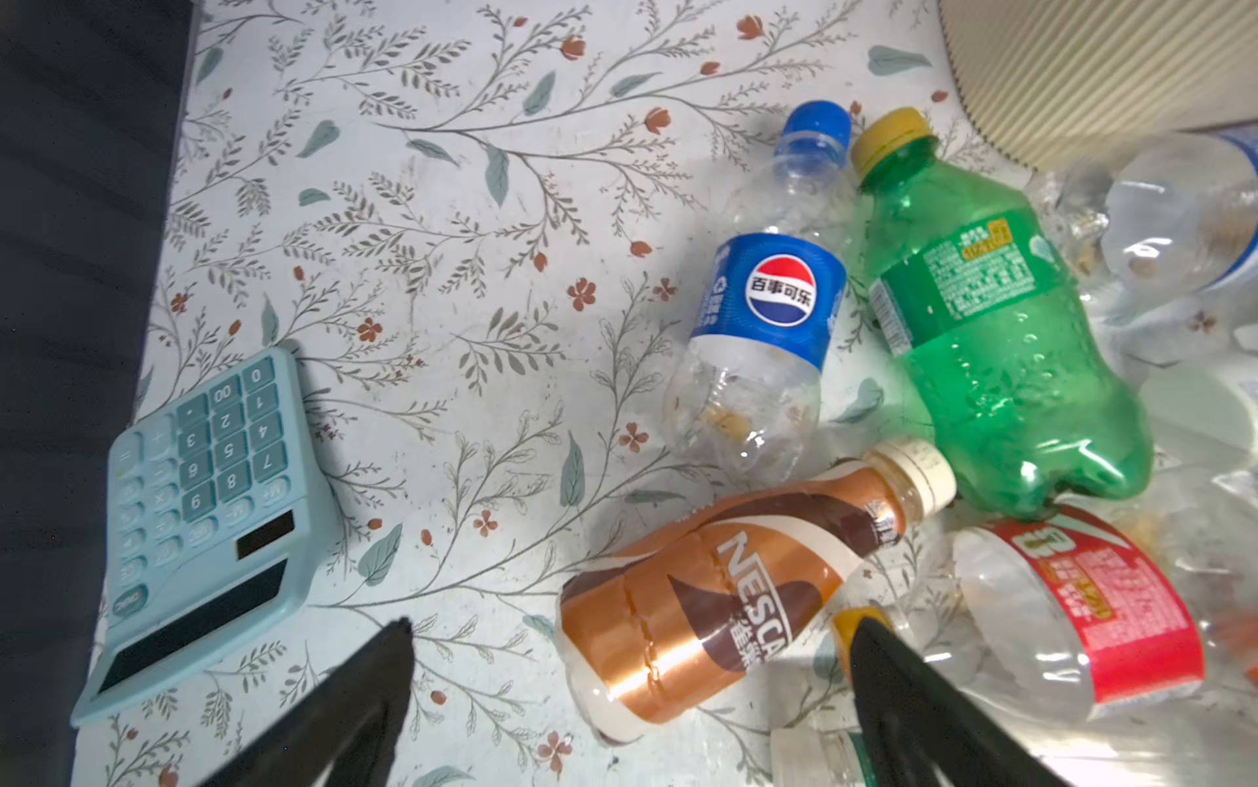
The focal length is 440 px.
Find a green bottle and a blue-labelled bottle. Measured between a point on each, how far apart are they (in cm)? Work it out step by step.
Green bottle: pixel (1042, 427), depth ≈ 15.1 cm
Blue-labelled bottle: pixel (744, 389), depth ≈ 15.9 cm
Gap in the image plane ≈ 10.0 cm
Depth gap = 15.9 - 15.1 = 0.8 cm
Distance = √(gap in the image plane² + depth gap²) = √(10.0² + 0.8²) = 10.0 cm
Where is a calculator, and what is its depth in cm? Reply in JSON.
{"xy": [220, 509], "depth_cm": 22.7}
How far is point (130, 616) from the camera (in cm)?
21.8
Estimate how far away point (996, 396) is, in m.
0.159
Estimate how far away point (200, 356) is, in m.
0.272
